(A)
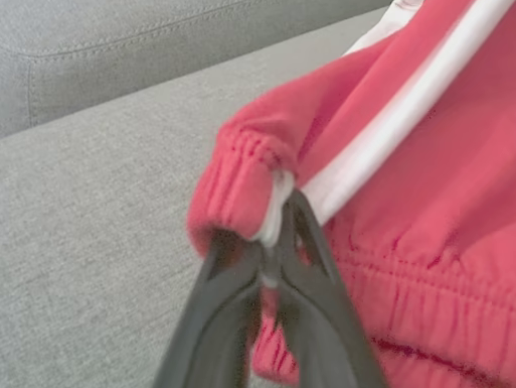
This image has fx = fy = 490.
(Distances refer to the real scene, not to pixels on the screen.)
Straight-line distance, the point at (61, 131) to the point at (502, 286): 22.1 centimeters.
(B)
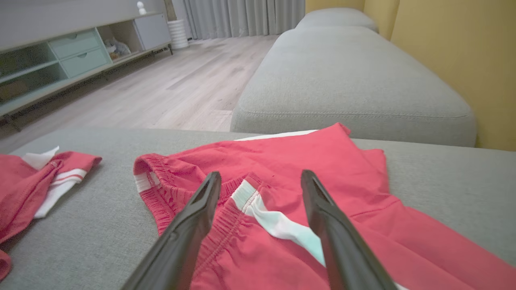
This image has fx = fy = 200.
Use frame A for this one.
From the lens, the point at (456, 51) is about 15.1 centimeters away.
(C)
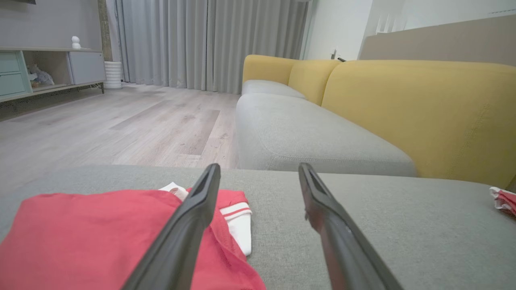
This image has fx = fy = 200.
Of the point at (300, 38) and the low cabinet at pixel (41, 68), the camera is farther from the point at (300, 38).
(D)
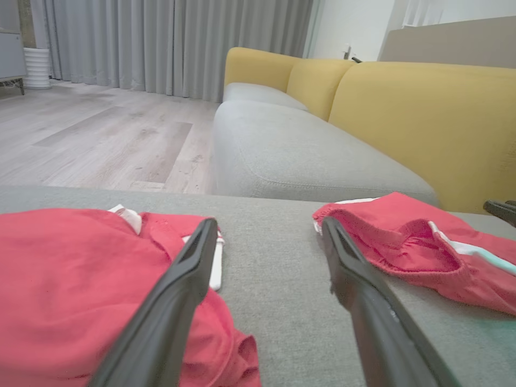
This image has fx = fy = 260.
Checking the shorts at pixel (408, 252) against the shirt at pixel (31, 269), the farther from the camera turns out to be the shorts.
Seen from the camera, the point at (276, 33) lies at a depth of 320.1 centimeters.
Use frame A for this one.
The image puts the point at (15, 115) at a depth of 41.8 centimeters.
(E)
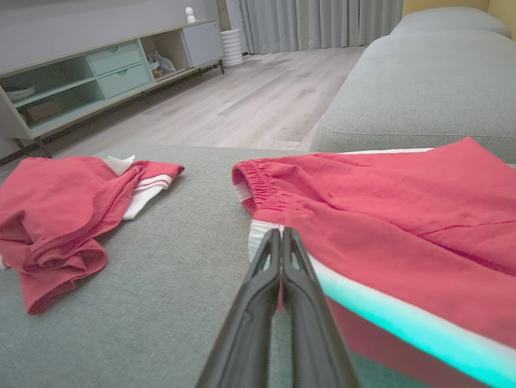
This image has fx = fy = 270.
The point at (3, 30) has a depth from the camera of 168.8 centimeters.
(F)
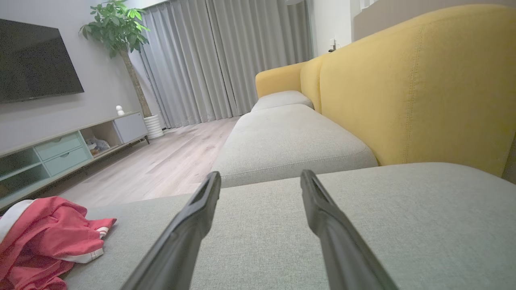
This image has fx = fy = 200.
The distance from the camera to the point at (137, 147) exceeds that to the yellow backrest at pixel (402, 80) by 238.0 centimeters.
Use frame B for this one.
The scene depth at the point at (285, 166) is 22.8 centimeters.
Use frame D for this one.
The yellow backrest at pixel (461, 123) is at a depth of 70.6 centimeters.
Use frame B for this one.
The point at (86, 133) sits 39.3 centimeters from the camera.
